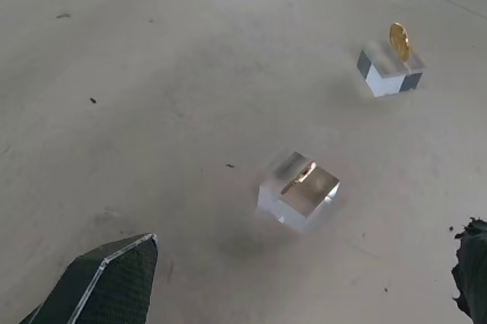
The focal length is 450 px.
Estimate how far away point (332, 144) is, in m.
0.239
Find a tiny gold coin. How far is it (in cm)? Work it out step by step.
Pixel: (399, 38)
Edges: (394, 24), (405, 60)
Apparent size = sqrt((405 - 394)^2 + (60 - 24)^2) = 38 px
True size: about 2.1 cm
Distance from the camera = focal length * true size / apparent size = 450 * 2.1 / 38 = 24.9 cm
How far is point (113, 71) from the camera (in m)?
0.252
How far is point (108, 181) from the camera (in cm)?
21.2
